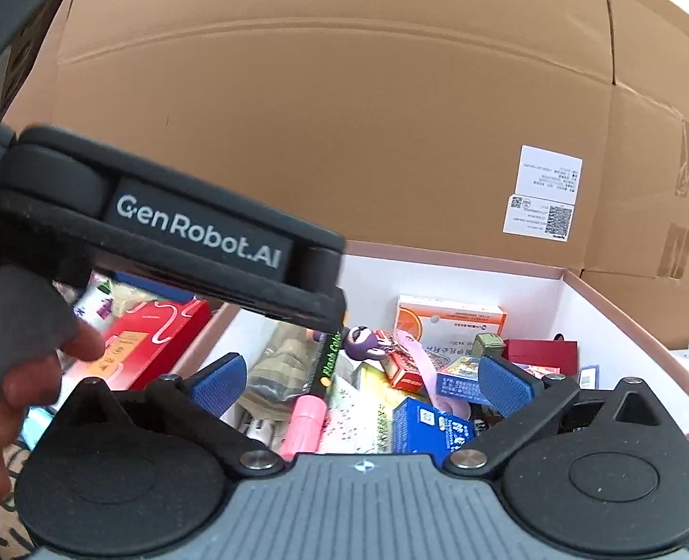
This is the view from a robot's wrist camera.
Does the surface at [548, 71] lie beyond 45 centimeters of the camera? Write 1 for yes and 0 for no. 0
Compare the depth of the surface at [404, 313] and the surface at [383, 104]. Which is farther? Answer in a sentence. It would be the surface at [404, 313].
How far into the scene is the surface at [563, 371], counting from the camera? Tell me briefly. Somewhere near 28.4 centimeters.
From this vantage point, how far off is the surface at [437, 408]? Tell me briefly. Around 25.1 centimeters.
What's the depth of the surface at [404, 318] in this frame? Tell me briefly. 35.1 centimeters, roughly.
